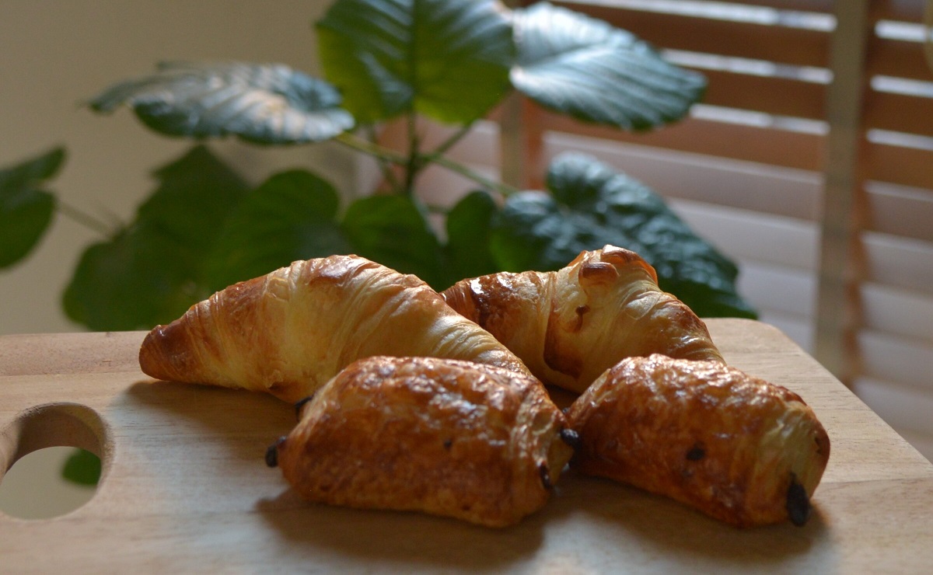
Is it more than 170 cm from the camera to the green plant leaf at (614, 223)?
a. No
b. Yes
a.
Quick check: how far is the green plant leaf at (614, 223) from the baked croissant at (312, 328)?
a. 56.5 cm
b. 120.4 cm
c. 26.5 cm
c.
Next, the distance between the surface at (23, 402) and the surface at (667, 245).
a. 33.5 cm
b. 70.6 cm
a.
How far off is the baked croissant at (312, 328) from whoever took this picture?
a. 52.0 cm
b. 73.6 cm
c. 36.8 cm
a.
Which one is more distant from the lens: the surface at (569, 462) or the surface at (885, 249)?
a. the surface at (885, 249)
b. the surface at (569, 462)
a.
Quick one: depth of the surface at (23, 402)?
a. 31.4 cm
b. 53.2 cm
b.
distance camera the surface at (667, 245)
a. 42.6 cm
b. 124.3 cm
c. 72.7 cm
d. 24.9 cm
c.
